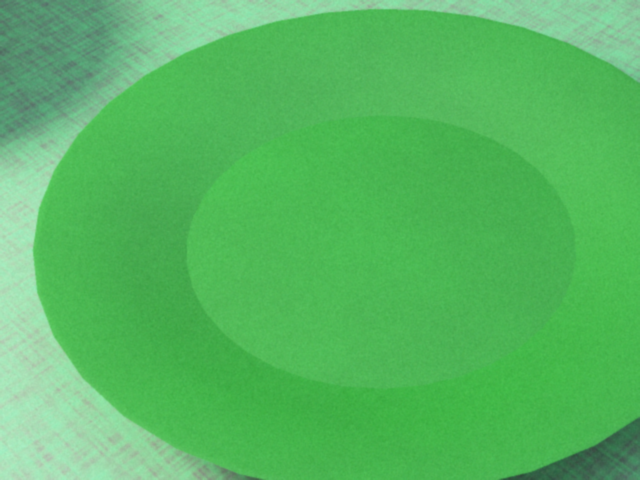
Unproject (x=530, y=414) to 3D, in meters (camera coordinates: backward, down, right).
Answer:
(-0.400, 0.058, 0.070)

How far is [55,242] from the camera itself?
1.511 feet

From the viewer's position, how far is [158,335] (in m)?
0.437

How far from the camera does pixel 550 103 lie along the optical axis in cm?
52.0

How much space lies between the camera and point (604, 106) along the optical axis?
0.511 m

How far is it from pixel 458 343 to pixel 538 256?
0.055 m

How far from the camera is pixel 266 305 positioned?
17.91 inches

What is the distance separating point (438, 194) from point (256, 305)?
0.093 metres

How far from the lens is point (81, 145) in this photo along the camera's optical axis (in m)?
0.499

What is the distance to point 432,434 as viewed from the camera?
15.67 inches

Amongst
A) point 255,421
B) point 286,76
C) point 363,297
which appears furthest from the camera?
point 286,76

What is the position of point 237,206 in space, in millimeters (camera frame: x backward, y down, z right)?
(-495, -14, -34)

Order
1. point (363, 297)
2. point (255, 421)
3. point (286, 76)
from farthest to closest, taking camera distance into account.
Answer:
point (286, 76), point (363, 297), point (255, 421)

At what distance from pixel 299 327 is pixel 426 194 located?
0.286 feet

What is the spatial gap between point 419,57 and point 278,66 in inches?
2.51

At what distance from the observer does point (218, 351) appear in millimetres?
436

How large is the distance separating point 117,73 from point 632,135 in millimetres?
238

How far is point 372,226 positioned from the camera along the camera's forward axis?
48.3 centimetres

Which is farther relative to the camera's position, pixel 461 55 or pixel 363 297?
pixel 461 55

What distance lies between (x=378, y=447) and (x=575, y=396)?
0.225ft

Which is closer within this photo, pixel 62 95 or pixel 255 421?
pixel 255 421

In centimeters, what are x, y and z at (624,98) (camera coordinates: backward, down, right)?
(-50.9, -5.9, 12.8)

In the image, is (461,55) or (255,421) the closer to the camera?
(255,421)
